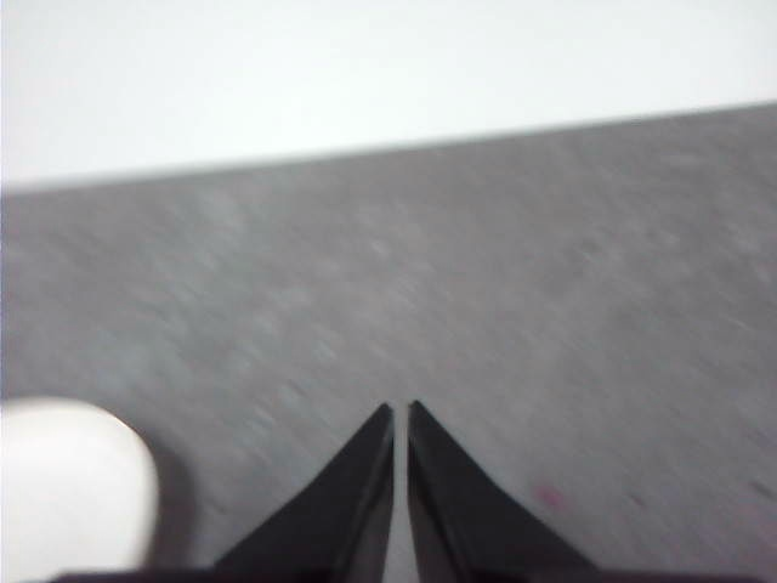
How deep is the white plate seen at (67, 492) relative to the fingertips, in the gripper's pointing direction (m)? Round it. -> Approximately 0.12 m.
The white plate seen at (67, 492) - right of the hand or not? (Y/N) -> N.
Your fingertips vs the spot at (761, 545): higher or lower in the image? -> Higher.
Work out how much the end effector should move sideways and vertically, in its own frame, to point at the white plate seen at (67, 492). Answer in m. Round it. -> Left by 0.17 m and down by 0.13 m.
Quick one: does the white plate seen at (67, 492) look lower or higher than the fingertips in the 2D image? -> Lower.
